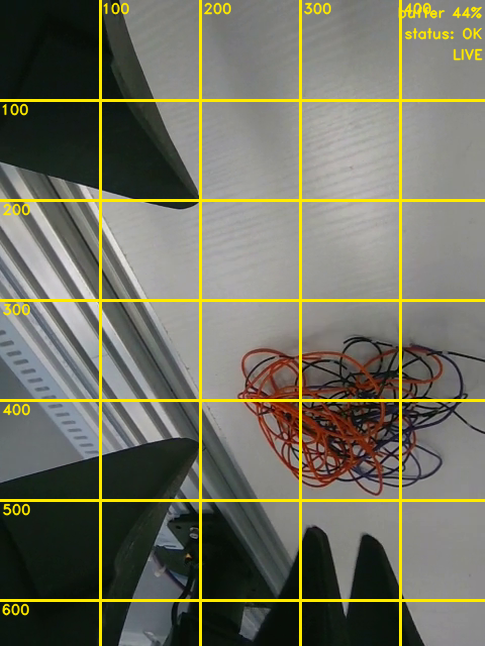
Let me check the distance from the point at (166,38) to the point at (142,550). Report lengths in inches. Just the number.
8.7
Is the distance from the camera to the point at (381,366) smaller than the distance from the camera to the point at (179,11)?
No.
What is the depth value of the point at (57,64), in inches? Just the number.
2.7
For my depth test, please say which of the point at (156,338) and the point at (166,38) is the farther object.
point at (156,338)
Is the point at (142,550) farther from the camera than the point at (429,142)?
No.
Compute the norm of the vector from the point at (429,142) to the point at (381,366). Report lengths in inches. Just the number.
5.7
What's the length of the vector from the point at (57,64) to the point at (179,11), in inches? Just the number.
6.2
